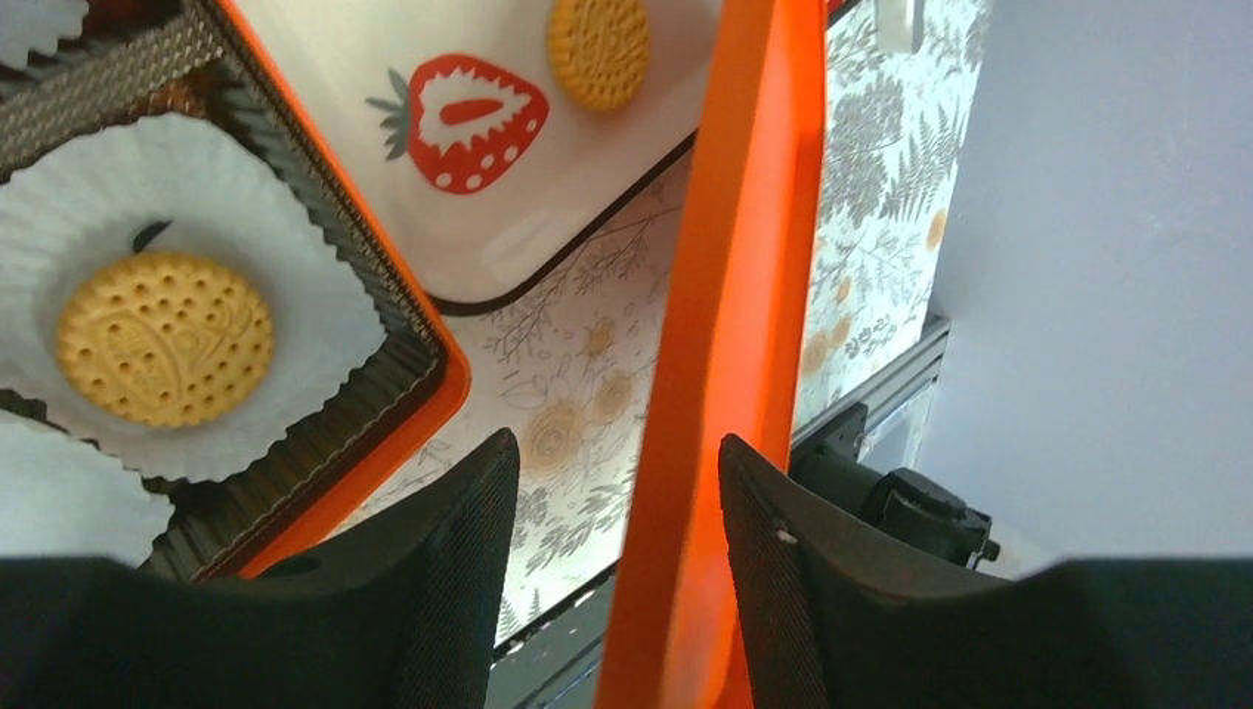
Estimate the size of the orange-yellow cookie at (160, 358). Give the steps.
Actual span ≈ 4.7 cm
Endpoints: (147, 426), (182, 253)
Span in the image = √((182 - 147)² + (426 - 253)²) = 177 px
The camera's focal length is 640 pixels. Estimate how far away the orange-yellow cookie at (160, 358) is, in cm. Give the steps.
Distance from the camera = focal length · actual span / span in the image = 640 · 4.7 / 177 = 17.0 cm
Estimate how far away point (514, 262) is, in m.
0.257
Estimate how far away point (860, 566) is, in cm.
7.4
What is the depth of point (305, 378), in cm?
20.1
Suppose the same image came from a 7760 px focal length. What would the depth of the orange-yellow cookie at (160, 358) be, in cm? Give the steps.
Distance from the camera = focal length · actual span / span in the image = 7760 · 4.7 / 177 = 206.1 cm
